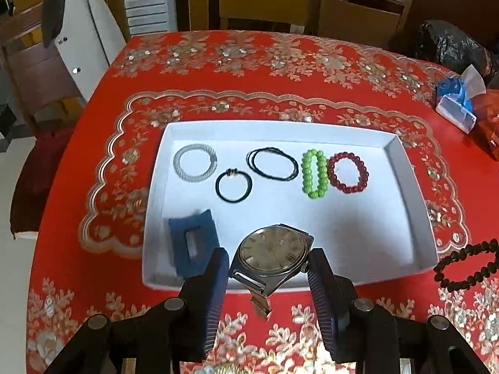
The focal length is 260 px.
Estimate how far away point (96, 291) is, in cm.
23.6
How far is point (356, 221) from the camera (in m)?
0.315
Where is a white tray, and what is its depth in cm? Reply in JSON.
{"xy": [410, 189], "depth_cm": 33.1}
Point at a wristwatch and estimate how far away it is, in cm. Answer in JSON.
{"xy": [273, 252], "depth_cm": 12.3}
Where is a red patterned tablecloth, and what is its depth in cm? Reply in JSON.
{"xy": [270, 62], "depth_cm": 46.5}
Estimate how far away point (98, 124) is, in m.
0.349
